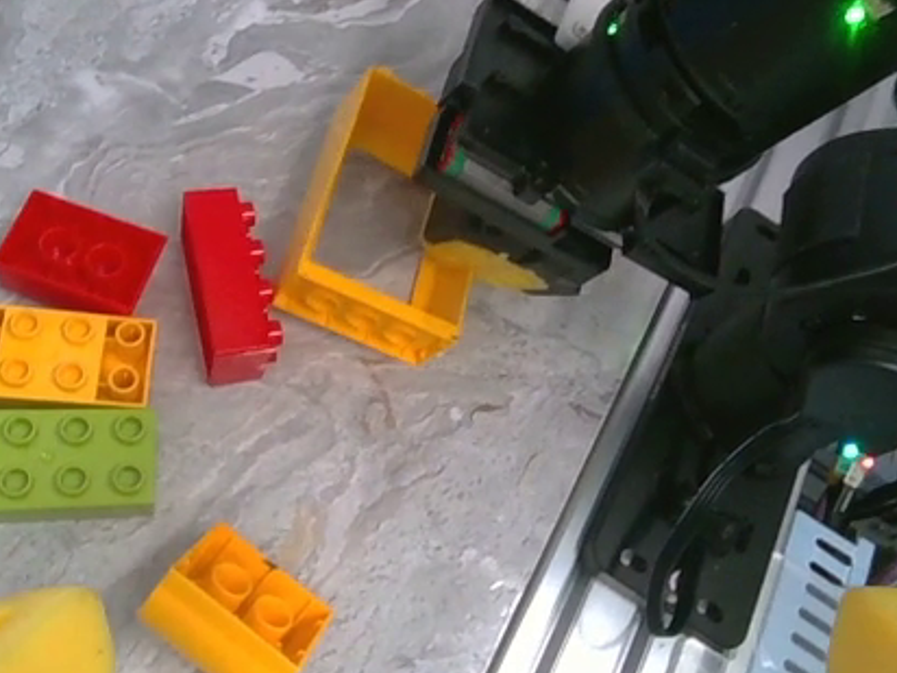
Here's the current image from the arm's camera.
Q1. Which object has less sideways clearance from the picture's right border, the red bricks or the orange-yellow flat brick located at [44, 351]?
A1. the red bricks

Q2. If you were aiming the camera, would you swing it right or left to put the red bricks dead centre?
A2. left

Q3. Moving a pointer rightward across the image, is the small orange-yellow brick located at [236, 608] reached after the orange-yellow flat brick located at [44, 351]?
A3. yes

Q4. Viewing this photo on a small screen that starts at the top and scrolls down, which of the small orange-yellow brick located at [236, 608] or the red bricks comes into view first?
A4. the red bricks

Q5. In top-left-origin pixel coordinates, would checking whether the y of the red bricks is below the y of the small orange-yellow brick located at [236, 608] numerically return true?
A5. yes

